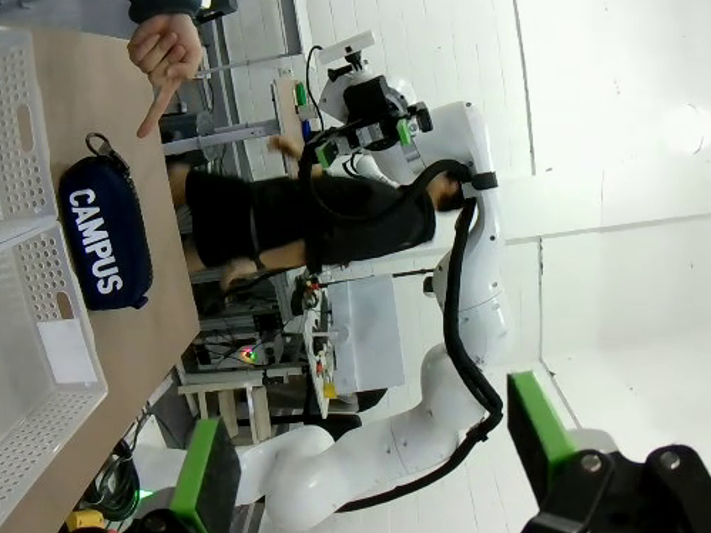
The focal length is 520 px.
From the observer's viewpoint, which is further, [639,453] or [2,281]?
[639,453]

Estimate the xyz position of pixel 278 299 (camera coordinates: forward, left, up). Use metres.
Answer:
(2.742, 0.411, -0.179)

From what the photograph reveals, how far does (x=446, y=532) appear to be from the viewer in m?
2.87

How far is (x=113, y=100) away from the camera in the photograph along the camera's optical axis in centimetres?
76.1

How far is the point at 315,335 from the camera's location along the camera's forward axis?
8.460ft

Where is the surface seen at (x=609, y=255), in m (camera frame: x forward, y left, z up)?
(4.399, -2.345, 0.092)

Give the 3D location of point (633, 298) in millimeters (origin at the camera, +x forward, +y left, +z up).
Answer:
(4505, -2683, -318)

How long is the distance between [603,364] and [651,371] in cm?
49.4

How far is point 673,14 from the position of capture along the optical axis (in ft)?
11.55

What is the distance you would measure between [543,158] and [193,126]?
306.3 cm

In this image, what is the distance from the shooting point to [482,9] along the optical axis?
380.1 cm

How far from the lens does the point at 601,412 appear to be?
3852 mm

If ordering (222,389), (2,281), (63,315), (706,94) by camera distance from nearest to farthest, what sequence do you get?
1. (2,281)
2. (63,315)
3. (222,389)
4. (706,94)

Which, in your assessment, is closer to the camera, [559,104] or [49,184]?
[49,184]

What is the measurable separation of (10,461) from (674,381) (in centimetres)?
476.4

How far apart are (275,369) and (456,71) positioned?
285.2 cm

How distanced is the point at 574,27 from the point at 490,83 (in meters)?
0.90

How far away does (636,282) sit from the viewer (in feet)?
14.59

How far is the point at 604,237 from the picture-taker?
171.05 inches

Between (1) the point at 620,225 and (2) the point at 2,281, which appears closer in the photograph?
(2) the point at 2,281

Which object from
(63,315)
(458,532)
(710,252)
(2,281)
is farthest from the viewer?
(710,252)

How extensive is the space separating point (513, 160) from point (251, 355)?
2817mm

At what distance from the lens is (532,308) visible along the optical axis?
4697mm
